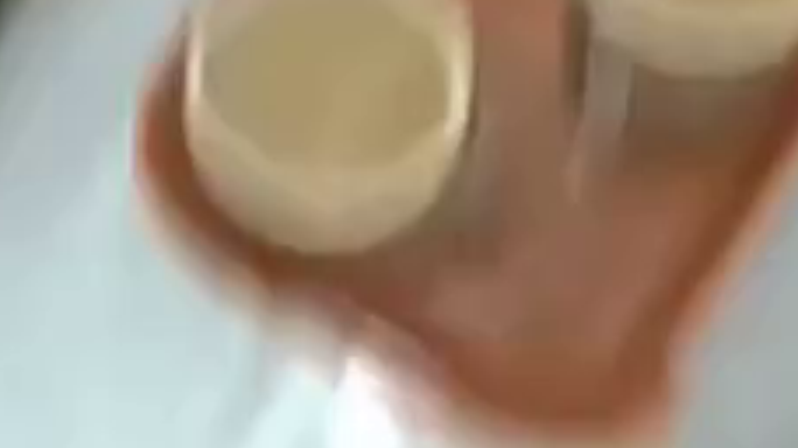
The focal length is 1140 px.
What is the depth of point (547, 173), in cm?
33.6
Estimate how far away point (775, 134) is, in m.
0.308
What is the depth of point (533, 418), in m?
0.272
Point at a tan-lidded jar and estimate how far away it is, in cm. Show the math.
Position in the image: (327, 54)
Endpoints: (187, 78), (474, 78)
Size in pixels = 474 − 187 = 287 px
True size ≈ 5.6 cm
Depth = focal length × true size / size in pixels = 1140 × 5.6 / 287 = 22.2 cm
